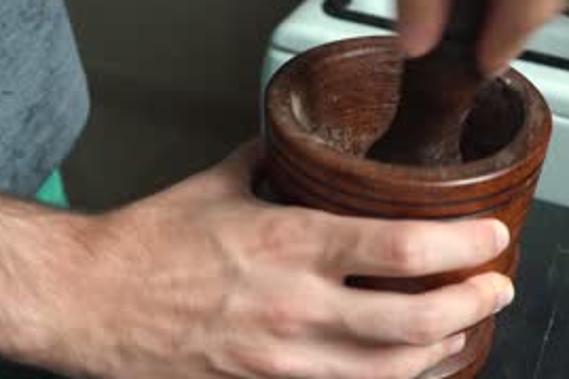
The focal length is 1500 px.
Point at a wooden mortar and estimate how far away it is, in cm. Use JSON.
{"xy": [358, 185], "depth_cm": 57.7}
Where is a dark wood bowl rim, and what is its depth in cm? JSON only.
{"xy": [400, 172], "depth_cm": 57.3}
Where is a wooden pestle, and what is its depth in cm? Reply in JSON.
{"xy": [449, 60], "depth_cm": 56.5}
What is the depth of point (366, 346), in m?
0.606
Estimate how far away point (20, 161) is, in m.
0.807
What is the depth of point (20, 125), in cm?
80.1
